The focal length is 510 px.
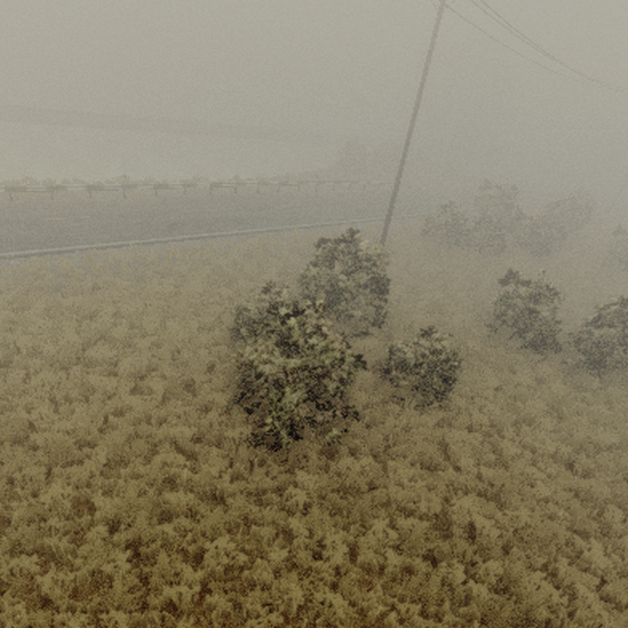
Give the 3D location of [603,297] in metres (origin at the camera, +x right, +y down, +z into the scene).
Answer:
(15.33, -0.78, 27.28)

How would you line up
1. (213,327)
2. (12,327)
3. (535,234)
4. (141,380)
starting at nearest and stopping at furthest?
(141,380) → (12,327) → (213,327) → (535,234)

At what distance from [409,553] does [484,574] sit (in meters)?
1.59

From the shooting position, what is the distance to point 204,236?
2626 cm

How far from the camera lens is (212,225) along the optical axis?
28.0 meters

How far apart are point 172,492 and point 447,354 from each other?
27.4 feet

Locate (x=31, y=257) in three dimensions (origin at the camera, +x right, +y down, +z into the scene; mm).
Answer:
(-11004, -2112, 20459)

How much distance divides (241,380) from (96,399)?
11.7ft

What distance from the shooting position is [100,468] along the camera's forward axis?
10418mm

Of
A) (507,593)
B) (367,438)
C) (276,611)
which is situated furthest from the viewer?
(367,438)

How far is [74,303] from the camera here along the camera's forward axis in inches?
661

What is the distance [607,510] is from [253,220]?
23419mm

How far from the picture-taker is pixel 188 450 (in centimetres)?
1157

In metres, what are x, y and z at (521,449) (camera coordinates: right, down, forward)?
(5.47, 3.59, 13.12)

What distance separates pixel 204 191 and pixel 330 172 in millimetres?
18528

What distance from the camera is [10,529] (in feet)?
28.9

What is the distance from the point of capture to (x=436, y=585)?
8668mm

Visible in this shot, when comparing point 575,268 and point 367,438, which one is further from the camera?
point 575,268

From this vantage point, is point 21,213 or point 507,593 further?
point 21,213

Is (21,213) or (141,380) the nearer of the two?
(141,380)

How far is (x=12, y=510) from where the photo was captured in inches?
370

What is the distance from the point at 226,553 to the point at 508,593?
17.4 ft
